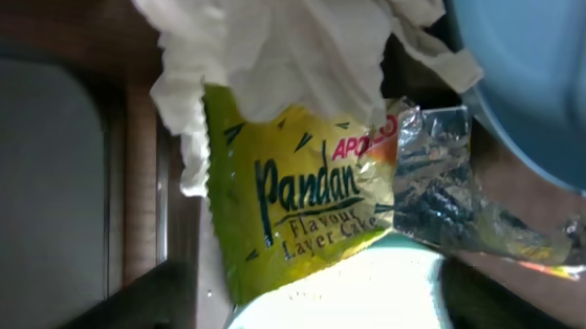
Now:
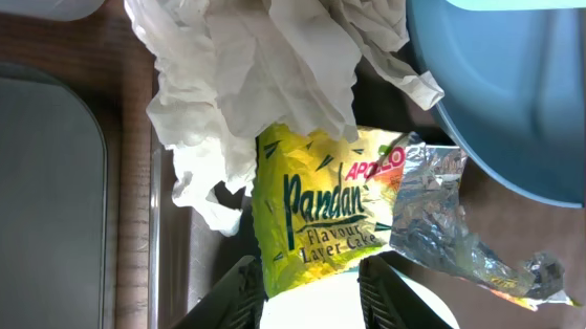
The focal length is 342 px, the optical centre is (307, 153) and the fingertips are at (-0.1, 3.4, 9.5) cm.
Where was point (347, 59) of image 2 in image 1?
[376, 31]
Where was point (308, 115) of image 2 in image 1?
[330, 96]
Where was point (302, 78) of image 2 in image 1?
[324, 52]
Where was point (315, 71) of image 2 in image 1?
[340, 46]
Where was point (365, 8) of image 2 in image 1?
out of view
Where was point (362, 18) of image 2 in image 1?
out of view
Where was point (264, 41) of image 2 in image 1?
[281, 11]
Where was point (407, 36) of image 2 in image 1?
[443, 8]
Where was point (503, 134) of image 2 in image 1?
[537, 122]
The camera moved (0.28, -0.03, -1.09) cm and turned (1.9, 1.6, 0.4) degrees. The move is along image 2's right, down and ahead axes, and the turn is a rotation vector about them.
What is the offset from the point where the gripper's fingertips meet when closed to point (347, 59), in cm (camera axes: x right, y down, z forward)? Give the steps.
In image 1: (376, 31)
Lens distortion: small
Corrected for the turn = (376, 31) rotated by (-1.9, -1.6, -0.4) degrees = (365, 44)
Shift in x = 365 − 347 = 18 px
Pixels from centre = 365 − 307 = 58 px
Depth = (focal length × move right − pixels from centre × move ahead) ÷ shift = (342 × 0.28 − 58 × (-1.09)) ÷ 18 = (95.76 − (-63.22)) ÷ 18 = 158.98 ÷ 18 = 8.8 cm
Right of the camera = (x − centre x) × depth ÷ focal length = (347 − 307) × 8.8 ÷ 342 = 1.0 cm
Down from the camera = (y − centre y) × depth ÷ focal length = (59 − 153) × 8.8 ÷ 342 = -2.4 cm
Offset = (right, down, depth) − fingertips = (1.0, -2.4, 8.8) − (-0.1, 3.4, 9.5) = (1.1, -5.8, -0.7) cm
Between the fingers? no
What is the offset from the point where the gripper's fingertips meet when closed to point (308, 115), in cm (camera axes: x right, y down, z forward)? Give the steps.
In image 1: (330, 96)
Lens distortion: small
Corrected for the turn = (330, 96) rotated by (-1.9, -1.6, -0.4) degrees = (320, 108)
Shift in x = 320 − 308 = 12 px
Pixels from centre = 320 − 307 = 13 px
Depth = (focal length × move right − pixels from centre × move ahead) ÷ shift = (342 × 0.28 − 13 × (-1.09)) ÷ 12 = (95.76 − (-14.17)) ÷ 12 = 109.93 ÷ 12 = 9.2 cm
Right of the camera = (x − centre x) × depth ÷ focal length = (308 − 307) × 9.2 ÷ 342 = 0.0 cm
Down from the camera = (y − centre y) × depth ÷ focal length = (115 − 153) × 9.2 ÷ 342 = -1.0 cm
Offset = (right, down, depth) − fingertips = (0.0, -1.0, 9.2) − (-0.1, 3.4, 9.5) = (0.1, -4.4, -0.3) cm
Between the fingers? no
